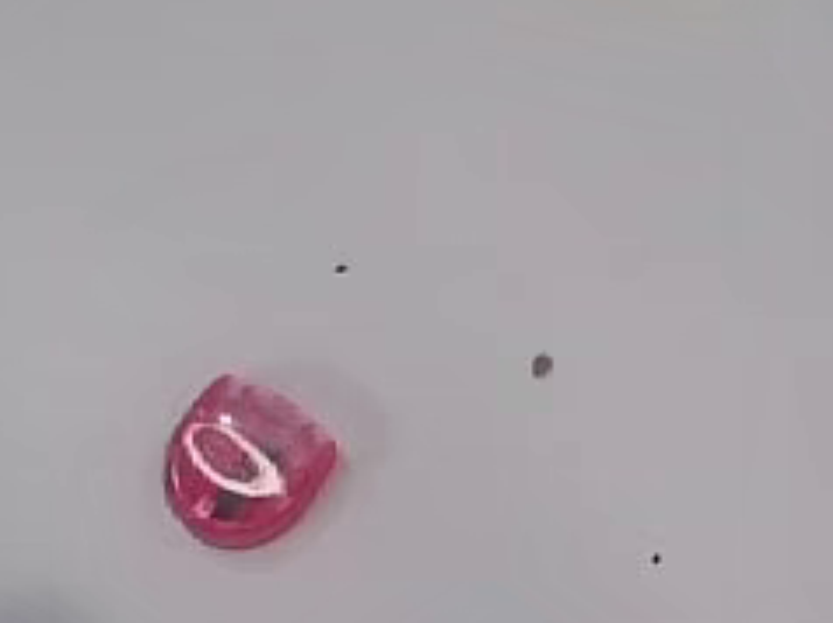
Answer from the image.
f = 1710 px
teleop here, will the red pencil sharpener at column 253, row 463 fit between the pads at 7 cm open?

yes

